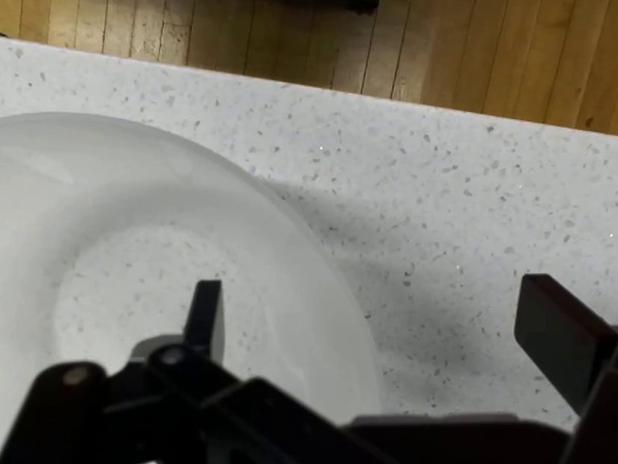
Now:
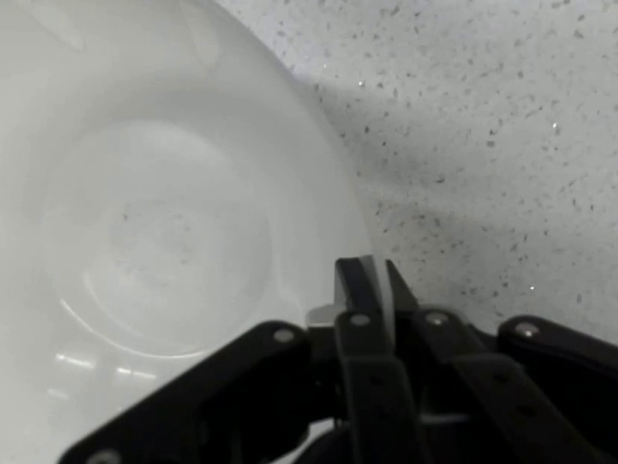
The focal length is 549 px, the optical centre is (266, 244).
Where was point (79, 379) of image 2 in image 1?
out of view
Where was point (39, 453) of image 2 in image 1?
out of view
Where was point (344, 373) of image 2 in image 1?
on the gripper
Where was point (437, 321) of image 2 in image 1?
on the gripper
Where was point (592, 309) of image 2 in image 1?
hidden
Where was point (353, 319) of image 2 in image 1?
on the gripper
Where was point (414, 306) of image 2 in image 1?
on the gripper
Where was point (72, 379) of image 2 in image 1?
out of view
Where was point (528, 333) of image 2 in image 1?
on the gripper
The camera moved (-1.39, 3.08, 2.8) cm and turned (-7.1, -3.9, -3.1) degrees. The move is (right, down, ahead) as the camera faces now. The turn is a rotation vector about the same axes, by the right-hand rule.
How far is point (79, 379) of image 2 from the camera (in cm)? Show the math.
Same point in image 1: out of view, so can't triangulate
Depth: about 23.7 cm
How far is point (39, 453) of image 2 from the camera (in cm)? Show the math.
Same point in image 1: out of view, so can't triangulate
Depth: about 21.9 cm
